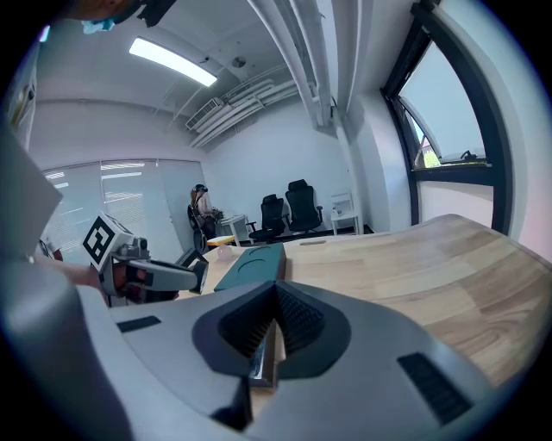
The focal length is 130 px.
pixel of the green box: x=254, y=258
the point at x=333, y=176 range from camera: 218 centimetres
